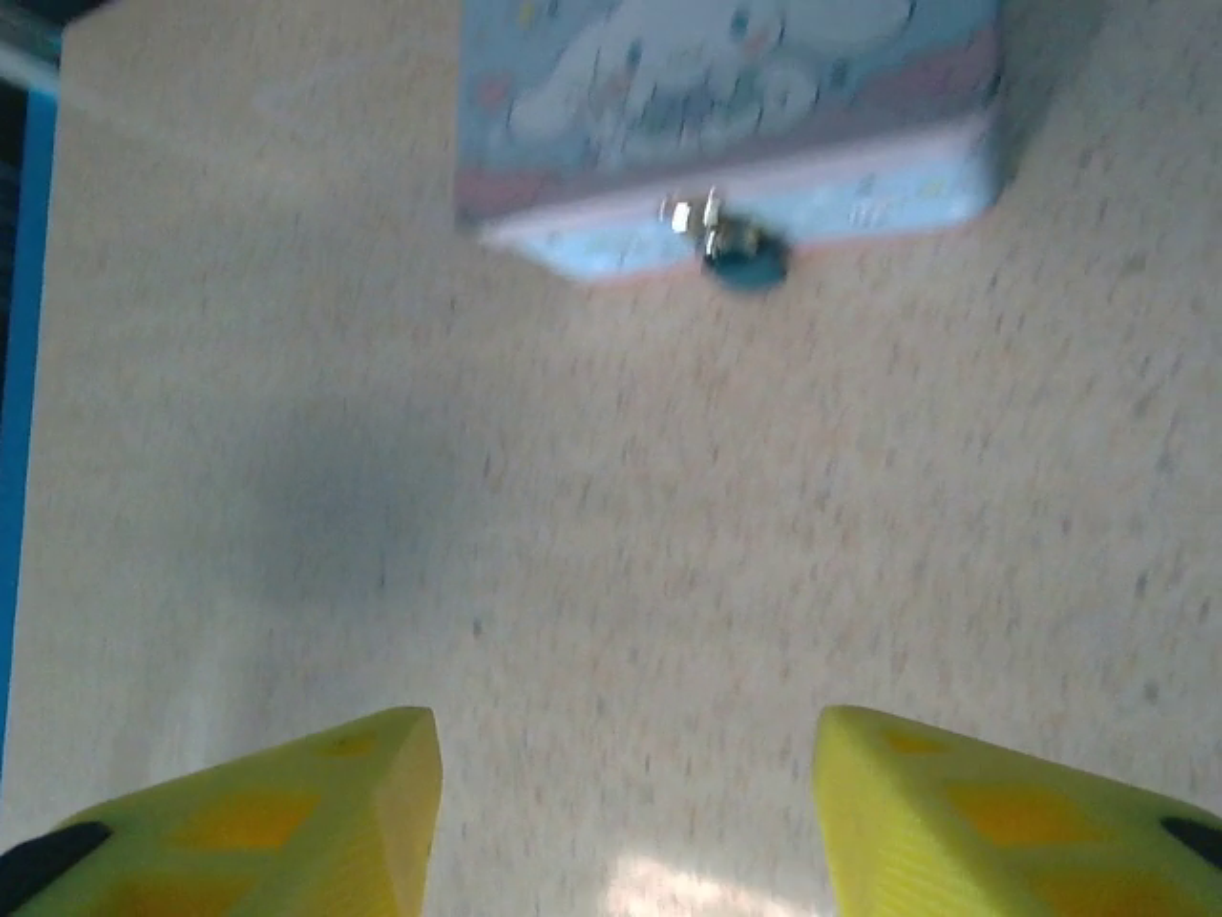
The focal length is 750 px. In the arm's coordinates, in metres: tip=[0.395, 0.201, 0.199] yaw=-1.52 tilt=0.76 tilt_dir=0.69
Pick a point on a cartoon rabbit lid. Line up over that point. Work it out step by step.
Cartoon rabbit lid: pixel (587, 96)
Where the gripper would land: (892, 626)
Gap right in the image ~ -0.070 m
Gap up in the image ~ 0.171 m
Image right, in the arm's axes = (cos(yaw), sin(yaw)) = (cos(-1.52), sin(-1.52)) = (0.051, -0.999)
Image up, in the arm's axes = (-sin(yaw), cos(yaw)) = (0.999, 0.051)
Move = gap right * image right + gap up * image up = -0.070 * (0.051, -0.999) + 0.171 * (0.999, 0.051) = (0.167, 0.079) m
New position = tip + move = (0.395, 0.201) + (0.167, 0.079) = (0.562, 0.280) m
Distance to move = sqrt(0.167**2 + 0.079**2) = 0.185 m
Already lined up (within 0.02 m)? 0.185 >= 0.02, so no
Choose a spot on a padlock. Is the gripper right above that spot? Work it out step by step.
Padlock: pixel (739, 253)
Where the gripper would land: (892, 626)
Gap right in the image ~ -0.039 m
Gap up in the image ~ 0.128 m
Image right, in the arm's axes = (cos(yaw), sin(yaw)) = (cos(-1.52), sin(-1.52)) = (0.051, -0.999)
Image up, in the arm's axes = (-sin(yaw), cos(yaw)) = (0.999, 0.051)
Move = gap right * image right + gap up * image up = -0.039 * (0.051, -0.999) + 0.128 * (0.999, 0.051) = (0.126, 0.045) m
New position = tip + move = (0.395, 0.201) + (0.126, 0.045) = (0.521, 0.246) m
Distance to move = sqrt(0.126**2 + 0.045**2) = 0.134 m
Lined up (within 0.02 m)? 0.134 >= 0.02, so no
